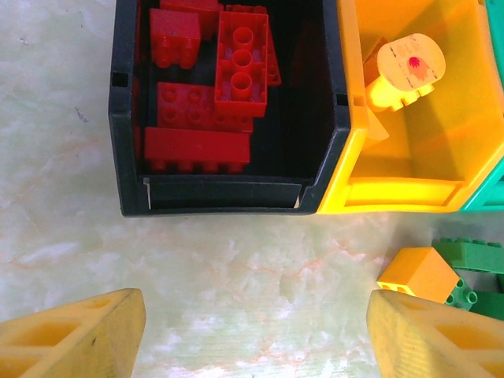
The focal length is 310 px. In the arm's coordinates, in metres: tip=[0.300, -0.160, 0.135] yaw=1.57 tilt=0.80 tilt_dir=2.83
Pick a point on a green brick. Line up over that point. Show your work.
Green brick: pixel (462, 253)
Spot straight below the gripper: (203, 273)
Error right in the image ≈ 0.192 m
Error up in the image ≈ 0.016 m
Image right, in the arm's axes = (cos(yaw), sin(yaw)) = (cos(1.57), sin(1.57)) = (0.001, 1.000)
Image up, in the arm's axes = (-sin(yaw), cos(yaw)) = (-1.000, 0.001)
Move = error right * image right + error up * image up = 0.192 * (0.001, 1.000) + 0.016 * (-1.000, 0.001) = (-0.016, 0.192) m
New position = tip + move = (0.300, -0.160) + (-0.016, 0.192) = (0.284, 0.032) m
Length of the move = sqrt((-0.016)^2 + 0.192^2) = 0.193 m
Lined up already (within 0.02 m)? 0.193 >= 0.02, so no
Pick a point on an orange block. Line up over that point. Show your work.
Orange block: pixel (419, 273)
Spot straight below the gripper: (203, 273)
Error right in the image ≈ 0.148 m
Error up in the image ≈ 0.001 m
Image right, in the arm's axes = (cos(yaw), sin(yaw)) = (cos(1.57), sin(1.57)) = (0.001, 1.000)
Image up, in the arm's axes = (-sin(yaw), cos(yaw)) = (-1.000, 0.001)
Move = error right * image right + error up * image up = 0.148 * (0.001, 1.000) + 0.001 * (-1.000, 0.001) = (-0.001, 0.148) m
New position = tip + move = (0.300, -0.160) + (-0.001, 0.148) = (0.299, -0.012) m
Length of the move = sqrt((-0.001)^2 + 0.148^2) = 0.148 m
Lined up already (within 0.02 m)? 0.148 >= 0.02, so no
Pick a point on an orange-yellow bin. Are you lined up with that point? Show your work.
Orange-yellow bin: pixel (443, 145)
Spot straight below the gripper: (203, 273)
Error right in the image ≈ 0.177 m
Error up in the image ≈ 0.098 m
Image right, in the arm's axes = (cos(yaw), sin(yaw)) = (cos(1.57), sin(1.57)) = (0.001, 1.000)
Image up, in the arm's axes = (-sin(yaw), cos(yaw)) = (-1.000, 0.001)
Move = error right * image right + error up * image up = 0.177 * (0.001, 1.000) + 0.098 * (-1.000, 0.001) = (-0.098, 0.177) m
New position = tip + move = (0.300, -0.160) + (-0.098, 0.177) = (0.202, 0.017) m
Length of the move = sqrt((-0.098)^2 + 0.177^2) = 0.202 m
Lined up (within 0.02 m)? 0.202 >= 0.02, so no
